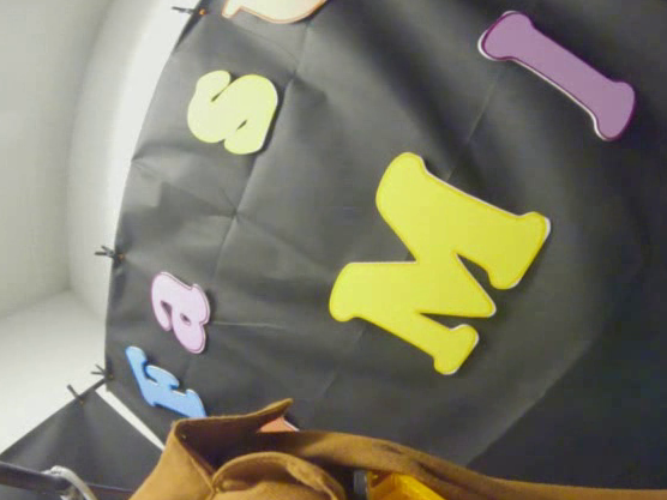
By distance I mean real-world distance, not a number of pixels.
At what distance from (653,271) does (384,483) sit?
61.6 cm

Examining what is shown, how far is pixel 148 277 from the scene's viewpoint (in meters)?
0.937

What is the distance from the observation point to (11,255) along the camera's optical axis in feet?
5.196

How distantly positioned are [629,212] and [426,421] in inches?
21.99

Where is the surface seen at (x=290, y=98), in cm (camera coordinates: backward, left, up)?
(-70.6, 8.3, 34.1)

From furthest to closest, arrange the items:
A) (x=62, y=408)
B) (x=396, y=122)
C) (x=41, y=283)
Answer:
(x=41, y=283) > (x=62, y=408) > (x=396, y=122)

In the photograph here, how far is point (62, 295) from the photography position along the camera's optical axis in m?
1.901

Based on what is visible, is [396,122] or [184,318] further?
[184,318]

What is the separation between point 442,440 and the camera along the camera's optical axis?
63.6cm

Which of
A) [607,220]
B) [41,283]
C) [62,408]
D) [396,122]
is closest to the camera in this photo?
[607,220]

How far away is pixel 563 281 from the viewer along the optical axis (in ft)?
1.746

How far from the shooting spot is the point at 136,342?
986 millimetres

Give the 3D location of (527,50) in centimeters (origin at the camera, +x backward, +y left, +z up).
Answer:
(-48.8, -30.5, 38.1)

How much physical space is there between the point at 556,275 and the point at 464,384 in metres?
0.269

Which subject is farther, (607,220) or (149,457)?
(149,457)

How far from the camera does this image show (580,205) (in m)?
0.507

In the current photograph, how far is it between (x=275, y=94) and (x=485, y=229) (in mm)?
498

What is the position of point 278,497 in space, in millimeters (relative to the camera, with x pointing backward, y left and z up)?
(-95, 17, -85)

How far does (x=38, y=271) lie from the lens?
1.800 m

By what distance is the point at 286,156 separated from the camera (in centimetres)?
72.5

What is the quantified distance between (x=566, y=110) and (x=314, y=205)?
1.569 feet

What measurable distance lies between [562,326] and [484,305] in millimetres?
142
